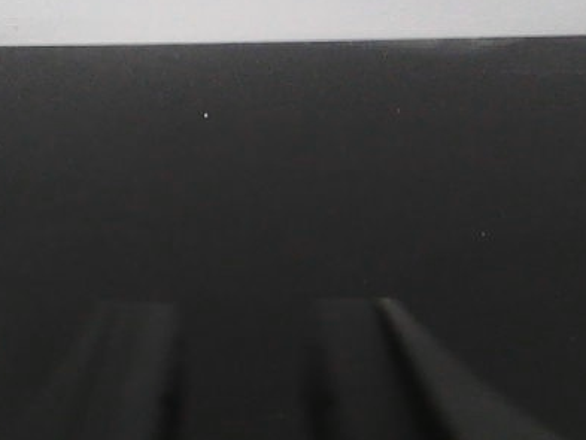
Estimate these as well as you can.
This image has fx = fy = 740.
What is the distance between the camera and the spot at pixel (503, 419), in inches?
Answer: 3.4 in
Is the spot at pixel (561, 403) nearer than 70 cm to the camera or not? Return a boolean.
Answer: true
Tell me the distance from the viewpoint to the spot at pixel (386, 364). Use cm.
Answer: 9.9 cm
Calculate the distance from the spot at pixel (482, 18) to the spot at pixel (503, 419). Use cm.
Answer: 66.0 cm
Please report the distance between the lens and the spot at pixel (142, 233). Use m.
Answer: 0.481 m
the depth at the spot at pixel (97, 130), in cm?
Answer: 57.3 cm
